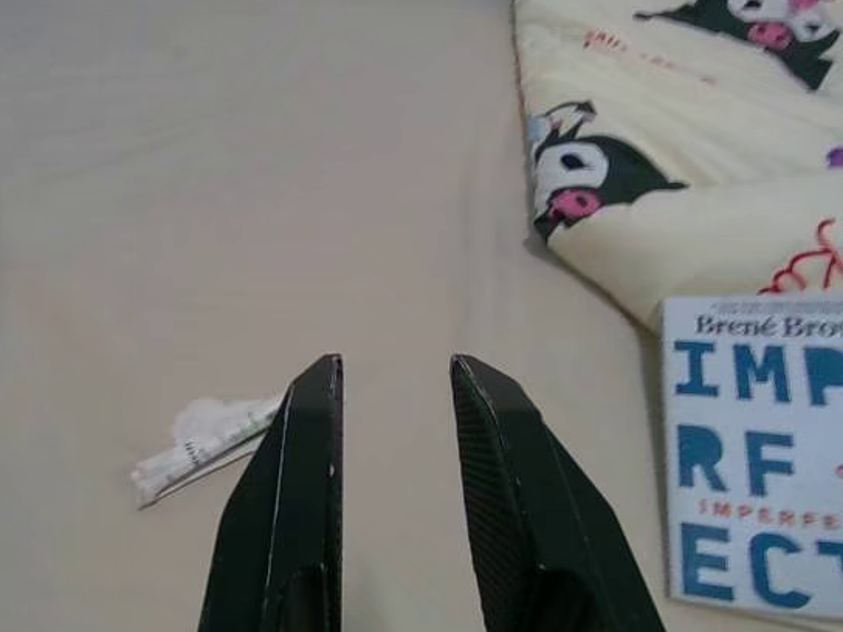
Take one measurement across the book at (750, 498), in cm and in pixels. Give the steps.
Actual size ≈ 19.8 cm
Endpoints: (750, 296), (750, 612)
Size in the image = 612 - 296 = 316 px
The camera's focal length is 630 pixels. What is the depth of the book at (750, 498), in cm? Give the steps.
Depth = focal length × actual size / size in the image = 630 × 19.8 / 316 = 39.5 cm
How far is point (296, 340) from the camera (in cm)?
47.9
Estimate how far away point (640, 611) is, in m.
0.063
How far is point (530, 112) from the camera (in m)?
0.647
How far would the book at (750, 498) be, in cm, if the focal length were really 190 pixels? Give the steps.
Depth = focal length × actual size / size in the image = 190 × 19.8 / 316 = 11.9 cm
